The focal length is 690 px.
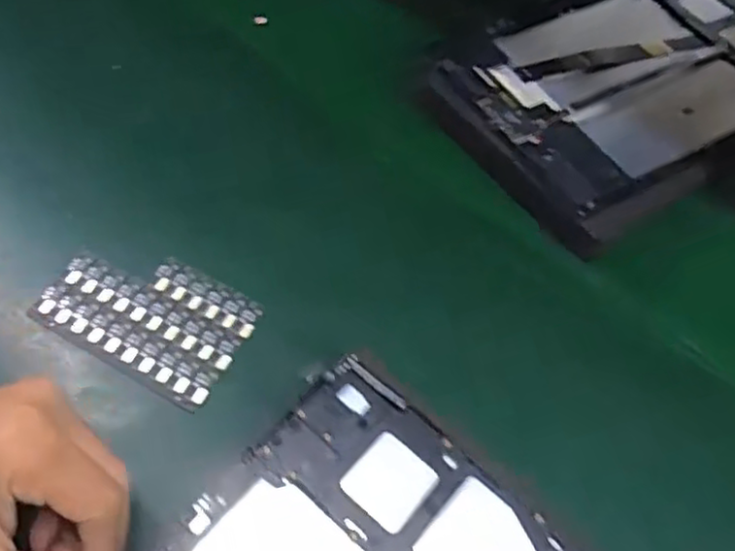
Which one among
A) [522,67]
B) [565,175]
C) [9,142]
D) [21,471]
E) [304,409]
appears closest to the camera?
[21,471]

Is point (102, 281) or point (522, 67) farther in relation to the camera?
point (522, 67)

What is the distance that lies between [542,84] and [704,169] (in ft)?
0.348

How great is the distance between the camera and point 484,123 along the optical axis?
408mm

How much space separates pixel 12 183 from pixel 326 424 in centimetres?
110.0

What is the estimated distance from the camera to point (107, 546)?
245 mm

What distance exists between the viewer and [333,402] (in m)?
0.298

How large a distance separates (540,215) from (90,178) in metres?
1.004

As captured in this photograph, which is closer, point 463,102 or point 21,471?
point 21,471

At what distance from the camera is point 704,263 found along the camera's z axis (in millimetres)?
393

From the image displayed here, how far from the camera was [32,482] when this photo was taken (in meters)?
0.221

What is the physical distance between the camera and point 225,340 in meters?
0.333

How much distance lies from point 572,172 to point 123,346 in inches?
10.17

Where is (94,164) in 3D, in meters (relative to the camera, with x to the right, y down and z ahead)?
(-0.476, -0.194, 1.164)

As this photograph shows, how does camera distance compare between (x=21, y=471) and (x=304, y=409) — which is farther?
(x=304, y=409)

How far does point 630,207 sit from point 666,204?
24 millimetres

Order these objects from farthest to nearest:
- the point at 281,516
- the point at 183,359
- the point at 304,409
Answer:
the point at 281,516, the point at 183,359, the point at 304,409

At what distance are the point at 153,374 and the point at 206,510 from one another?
0.078 metres

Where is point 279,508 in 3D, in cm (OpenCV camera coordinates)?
(-7.5, 19.6, 57.4)

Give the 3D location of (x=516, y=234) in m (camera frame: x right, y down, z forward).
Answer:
(0.083, -0.023, 0.396)

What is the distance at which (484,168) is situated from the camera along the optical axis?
412mm

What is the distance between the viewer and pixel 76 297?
335mm

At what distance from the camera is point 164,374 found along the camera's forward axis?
1.051 feet
